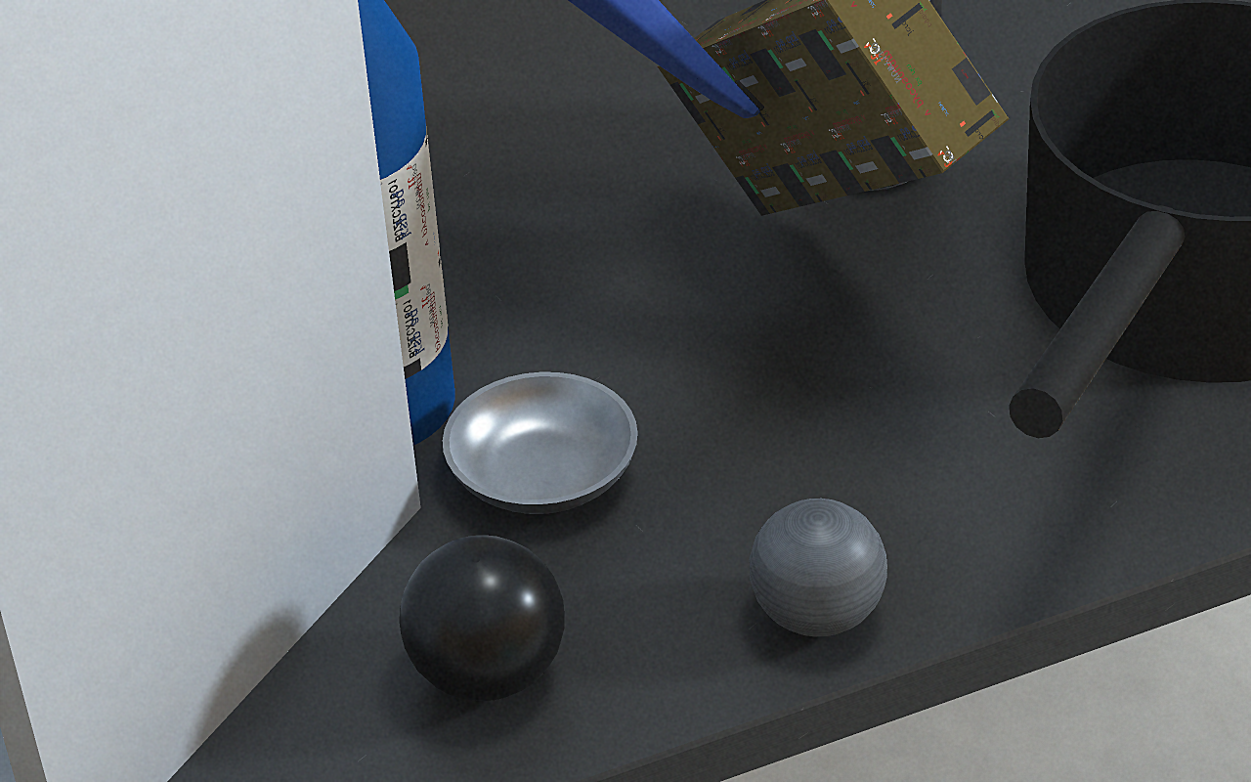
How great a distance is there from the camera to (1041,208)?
1281 mm

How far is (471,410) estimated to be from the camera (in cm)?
125.1

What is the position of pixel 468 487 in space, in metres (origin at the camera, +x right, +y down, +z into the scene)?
(-0.068, 0.041, 1.210)

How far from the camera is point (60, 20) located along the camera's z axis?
90.8 cm

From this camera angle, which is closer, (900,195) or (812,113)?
(812,113)

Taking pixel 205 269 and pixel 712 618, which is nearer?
pixel 205 269

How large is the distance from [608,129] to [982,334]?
24.3 cm

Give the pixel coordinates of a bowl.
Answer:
[539, 442]

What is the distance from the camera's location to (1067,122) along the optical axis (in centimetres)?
134.5

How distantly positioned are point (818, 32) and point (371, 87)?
18.3cm

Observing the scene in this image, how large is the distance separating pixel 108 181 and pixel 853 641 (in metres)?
0.381

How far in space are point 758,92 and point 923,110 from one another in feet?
0.380

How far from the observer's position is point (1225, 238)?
1214mm

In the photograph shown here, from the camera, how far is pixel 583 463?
48.96 inches

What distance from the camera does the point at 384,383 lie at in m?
1.169

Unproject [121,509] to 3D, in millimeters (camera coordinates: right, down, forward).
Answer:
(-185, 44, 1030)

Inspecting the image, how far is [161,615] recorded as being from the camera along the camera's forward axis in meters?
1.077

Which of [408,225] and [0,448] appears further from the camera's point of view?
[408,225]
